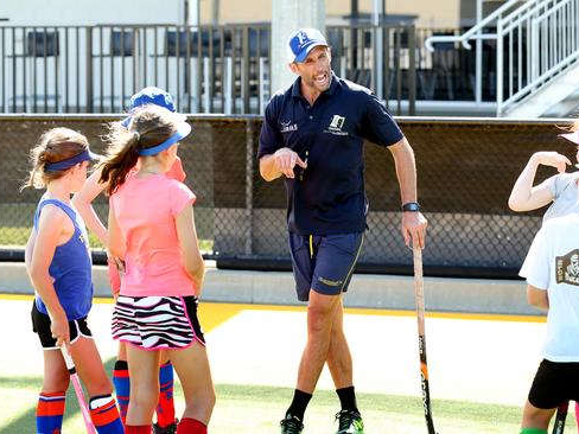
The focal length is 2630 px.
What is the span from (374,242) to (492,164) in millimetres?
1316

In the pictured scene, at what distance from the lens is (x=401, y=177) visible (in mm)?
12803

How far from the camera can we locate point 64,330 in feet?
35.5

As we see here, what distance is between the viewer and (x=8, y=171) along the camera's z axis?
25.5m

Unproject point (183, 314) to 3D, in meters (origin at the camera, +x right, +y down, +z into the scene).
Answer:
(-0.42, 0.39, 10.49)

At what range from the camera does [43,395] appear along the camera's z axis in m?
11.4

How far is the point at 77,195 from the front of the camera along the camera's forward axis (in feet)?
41.7

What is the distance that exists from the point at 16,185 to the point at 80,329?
14.6 meters

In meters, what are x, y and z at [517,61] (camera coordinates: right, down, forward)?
(2.96, -2.03, 34.09)

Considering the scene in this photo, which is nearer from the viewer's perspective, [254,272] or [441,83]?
[254,272]

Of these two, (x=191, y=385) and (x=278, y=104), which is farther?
(x=278, y=104)

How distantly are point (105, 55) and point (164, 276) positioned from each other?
84.0 feet

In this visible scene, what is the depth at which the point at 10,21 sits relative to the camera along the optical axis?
40.5m

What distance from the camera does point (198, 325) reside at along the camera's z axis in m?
10.7

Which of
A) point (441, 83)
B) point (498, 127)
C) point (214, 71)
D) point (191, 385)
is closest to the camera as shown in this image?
point (191, 385)

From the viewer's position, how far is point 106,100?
37664mm

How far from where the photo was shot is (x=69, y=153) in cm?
1127

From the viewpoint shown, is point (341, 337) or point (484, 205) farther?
point (484, 205)

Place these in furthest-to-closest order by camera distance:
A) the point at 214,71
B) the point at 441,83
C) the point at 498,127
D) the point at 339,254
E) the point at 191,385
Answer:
the point at 441,83 → the point at 214,71 → the point at 498,127 → the point at 339,254 → the point at 191,385

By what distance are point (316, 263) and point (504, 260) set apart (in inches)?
358

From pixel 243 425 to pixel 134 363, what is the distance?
10.7ft

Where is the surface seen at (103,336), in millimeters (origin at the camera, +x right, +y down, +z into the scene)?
(-1310, 841, 18535)

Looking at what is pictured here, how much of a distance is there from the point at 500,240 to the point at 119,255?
11076mm
